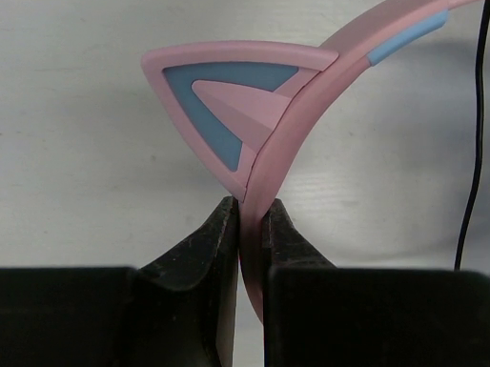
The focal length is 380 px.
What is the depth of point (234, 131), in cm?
11.3
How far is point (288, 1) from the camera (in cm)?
20.8
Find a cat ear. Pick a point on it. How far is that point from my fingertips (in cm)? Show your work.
Where the fingertips would meet: at (253, 206), depth ≈ 14.9 cm
Cat ear: at (227, 93), depth ≈ 10.8 cm
Ahead = object depth - fingertip depth = 10.8 - 14.9 = -4.1 cm
Right of the fingertips ≈ -0.6 cm
Down from the fingertips ≈ -3.7 cm
Total distance = √(ahead² + right² + down²) = √((-4.1)² + (-0.6)² + (-3.7)²) = 5.6 cm
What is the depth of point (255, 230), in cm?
12.7
